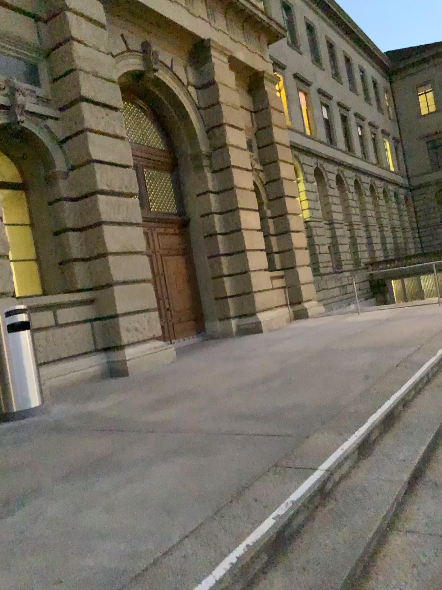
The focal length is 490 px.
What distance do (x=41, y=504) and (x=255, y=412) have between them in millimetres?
1839

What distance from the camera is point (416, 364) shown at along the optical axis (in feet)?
15.6

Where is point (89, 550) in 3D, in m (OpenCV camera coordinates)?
(-0.57, 1.14, 2.14)

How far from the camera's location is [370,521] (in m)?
2.30

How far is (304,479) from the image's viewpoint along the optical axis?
2537mm

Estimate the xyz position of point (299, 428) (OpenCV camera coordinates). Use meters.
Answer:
(0.55, 0.97, 3.41)

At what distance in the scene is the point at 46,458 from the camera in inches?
145

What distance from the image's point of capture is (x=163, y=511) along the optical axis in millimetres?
2412

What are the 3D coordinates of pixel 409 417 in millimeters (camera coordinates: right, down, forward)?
(1432, 969, 3697)

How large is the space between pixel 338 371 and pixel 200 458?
2219 mm

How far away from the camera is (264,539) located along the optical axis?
205 cm

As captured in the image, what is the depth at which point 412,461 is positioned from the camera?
9.65 ft

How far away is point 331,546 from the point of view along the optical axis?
7.00ft

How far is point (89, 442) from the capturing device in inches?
155
